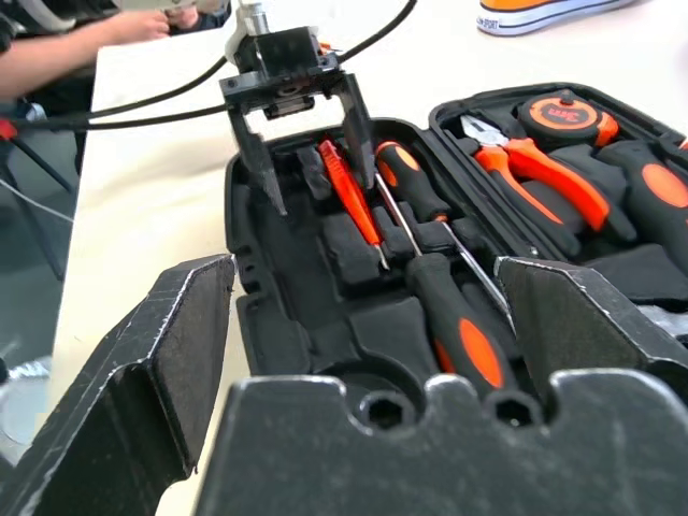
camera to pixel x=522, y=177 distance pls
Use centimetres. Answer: Roughly 27.0 cm from the viewpoint.
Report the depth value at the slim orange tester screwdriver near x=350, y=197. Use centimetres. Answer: I'd say 25.9 cm.
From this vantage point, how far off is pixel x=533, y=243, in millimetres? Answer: Estimated at 217 mm.
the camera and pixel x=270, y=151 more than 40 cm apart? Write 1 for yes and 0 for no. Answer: 0
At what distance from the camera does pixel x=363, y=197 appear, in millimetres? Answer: Roughly 267 mm.
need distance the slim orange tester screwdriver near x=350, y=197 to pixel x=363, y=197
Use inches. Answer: 0.4 in or so.
